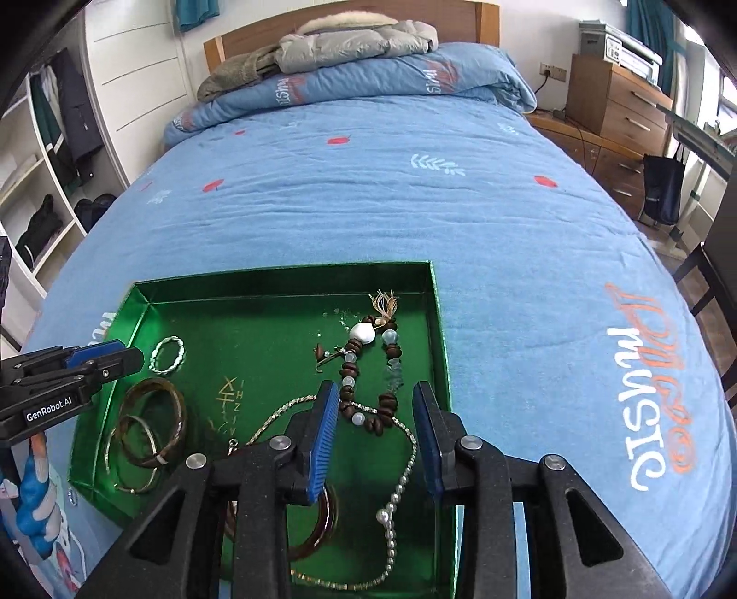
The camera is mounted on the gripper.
The spot at pixel 365,106 lies at roughly 69 cm from the camera.
The spot at pixel 303,395 lies at roughly 18 cm from the camera.
As the crow flies, the spot at pixel 347,362 to the spot at pixel 523,420 is 12 cm.
The camera is separated from the spot at pixel 347,362 by 18 cm.
The range from the camera to the spot at pixel 575,434 is 14 cm.
The estimated depth of the spot at pixel 319,314 from the camera is 22 cm.
